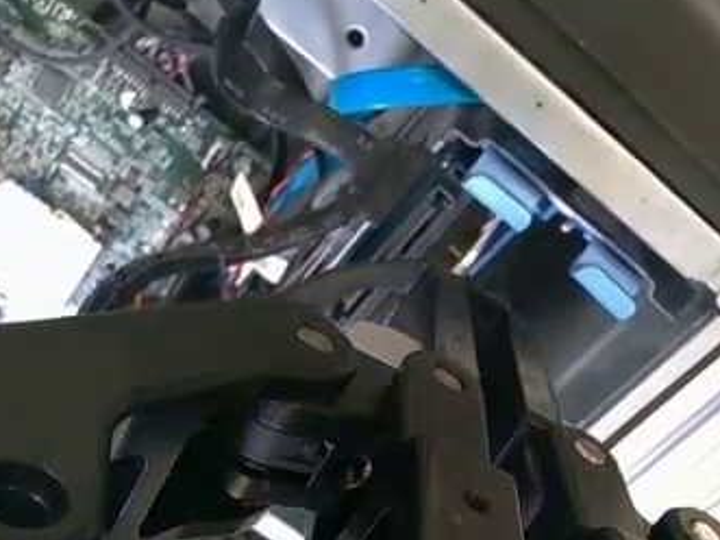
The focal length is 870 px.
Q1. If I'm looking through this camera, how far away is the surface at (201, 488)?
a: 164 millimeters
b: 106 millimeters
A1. b

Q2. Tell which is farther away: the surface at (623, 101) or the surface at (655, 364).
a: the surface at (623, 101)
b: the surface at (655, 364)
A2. b

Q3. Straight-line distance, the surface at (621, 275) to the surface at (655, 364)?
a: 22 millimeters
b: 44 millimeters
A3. a

